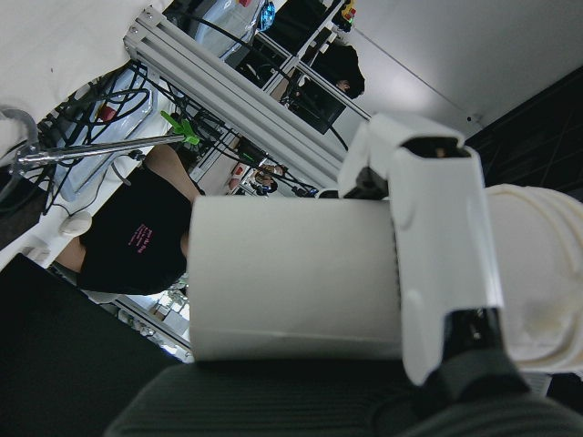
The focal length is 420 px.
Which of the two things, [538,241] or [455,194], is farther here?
[538,241]

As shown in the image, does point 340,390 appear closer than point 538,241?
Yes

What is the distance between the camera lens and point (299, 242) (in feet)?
0.360

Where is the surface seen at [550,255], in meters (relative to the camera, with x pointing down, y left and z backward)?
(0.009, -0.071, -0.116)

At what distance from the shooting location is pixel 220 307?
0.105 m

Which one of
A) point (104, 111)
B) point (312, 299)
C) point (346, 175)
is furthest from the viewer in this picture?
point (104, 111)

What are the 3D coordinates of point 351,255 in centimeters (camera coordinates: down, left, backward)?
(0.9, -1.5, -10.8)

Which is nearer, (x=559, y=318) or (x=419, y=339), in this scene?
(x=419, y=339)

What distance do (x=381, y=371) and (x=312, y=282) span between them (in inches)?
1.17

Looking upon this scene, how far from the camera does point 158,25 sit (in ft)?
1.833

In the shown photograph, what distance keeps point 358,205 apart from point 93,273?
1433 millimetres

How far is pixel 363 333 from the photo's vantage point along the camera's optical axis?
0.105 m

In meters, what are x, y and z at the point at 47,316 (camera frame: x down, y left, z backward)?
(0.137, 0.353, -0.608)

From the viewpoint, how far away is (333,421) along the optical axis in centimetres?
8.4

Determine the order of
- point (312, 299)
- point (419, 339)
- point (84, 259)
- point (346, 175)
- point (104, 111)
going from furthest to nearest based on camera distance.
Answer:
point (84, 259) → point (104, 111) → point (346, 175) → point (312, 299) → point (419, 339)

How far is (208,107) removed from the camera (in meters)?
0.569

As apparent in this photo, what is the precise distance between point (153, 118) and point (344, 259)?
40.44 inches

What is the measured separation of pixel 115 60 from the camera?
54.1 cm

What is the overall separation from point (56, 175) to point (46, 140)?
12.5 centimetres

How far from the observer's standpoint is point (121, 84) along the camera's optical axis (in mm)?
684

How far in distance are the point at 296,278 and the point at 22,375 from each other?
642 mm

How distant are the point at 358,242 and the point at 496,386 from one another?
48 millimetres

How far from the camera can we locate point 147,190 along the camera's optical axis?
146.2cm
